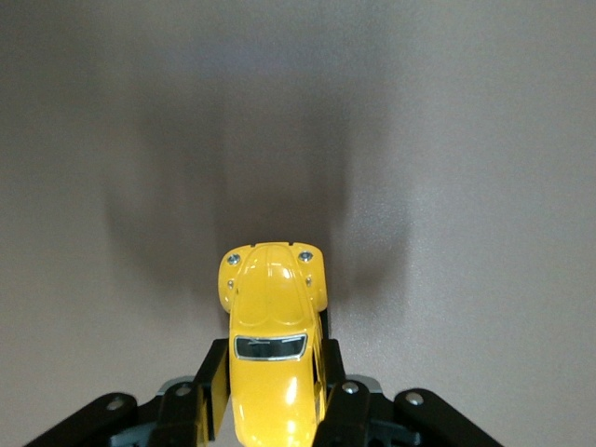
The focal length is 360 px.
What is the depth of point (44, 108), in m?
0.164
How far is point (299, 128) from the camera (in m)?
0.159
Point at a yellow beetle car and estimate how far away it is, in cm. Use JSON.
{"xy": [272, 288], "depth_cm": 13.7}
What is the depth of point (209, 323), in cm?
17.5
